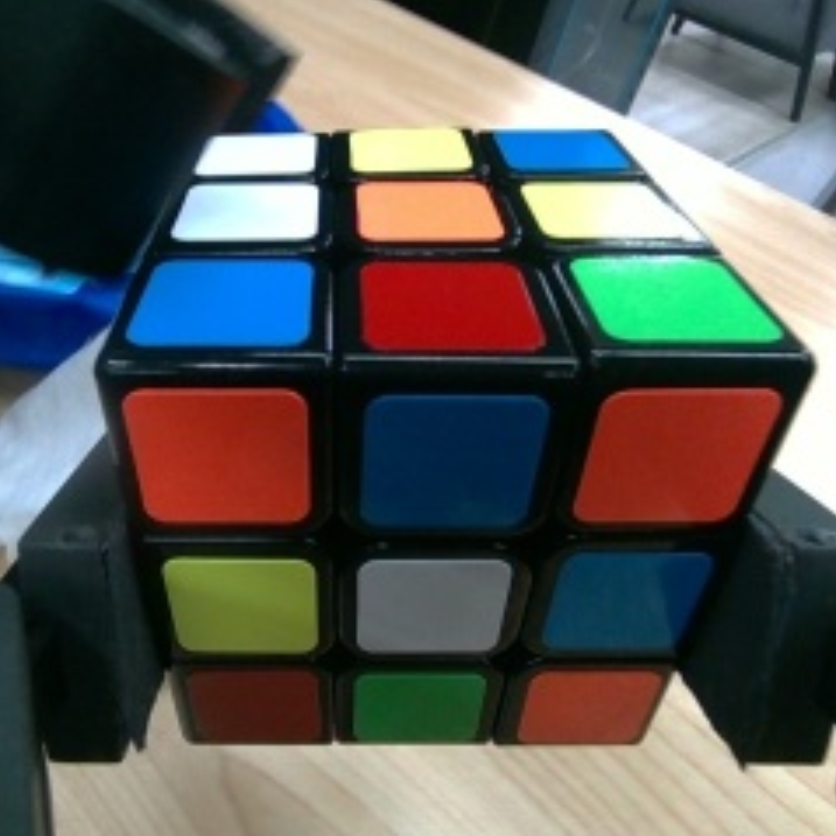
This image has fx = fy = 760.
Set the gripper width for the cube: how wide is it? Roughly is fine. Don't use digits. fifty-nine millimetres
